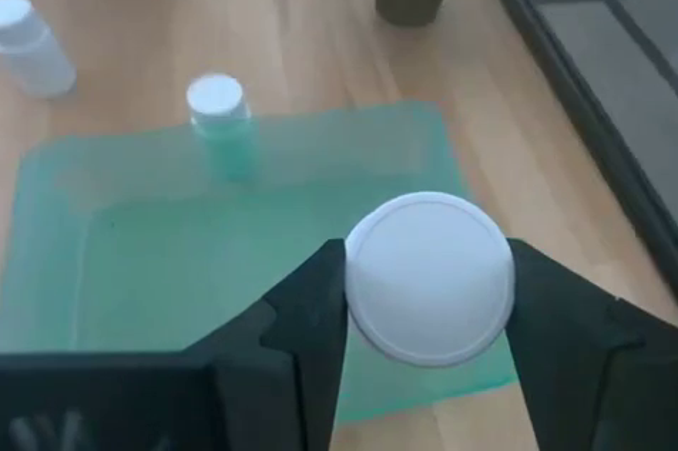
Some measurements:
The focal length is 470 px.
For the bottle near <23, 41> and the round cap near <428, 269> to be equally far from the camera by moving only the round cap near <428, 269>, should the round cap near <428, 269> go away from the camera or toward the camera? away from the camera
Suppose something hits the bottle near <23, 41> on the side next to the round cap near <428, 269>. Does the bottle near <23, 41> move right or left in the image? left
If the bottle near <23, 41> were knocked straight sideways toward the farther of the photo's left and right edges, which edge would it head for, left or right? right
